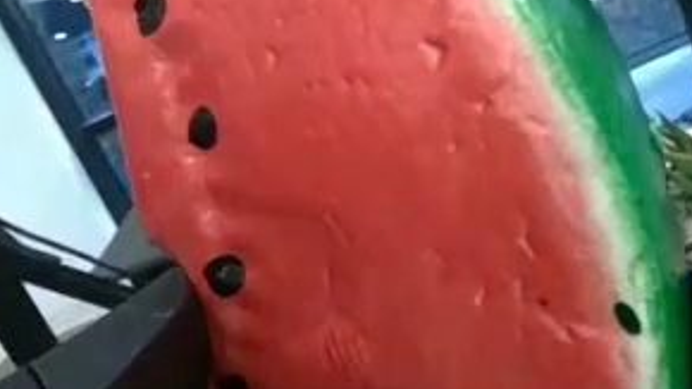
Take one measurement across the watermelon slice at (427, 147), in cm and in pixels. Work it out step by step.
Physical size ≈ 5.9 cm
Edge pixels: (143, 215), (635, 99)
Apparent size = √((635 − 143)² + (215 − 99)²) = 505 px
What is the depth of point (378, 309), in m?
0.084
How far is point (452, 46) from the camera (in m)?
0.078
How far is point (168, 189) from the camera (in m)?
0.094
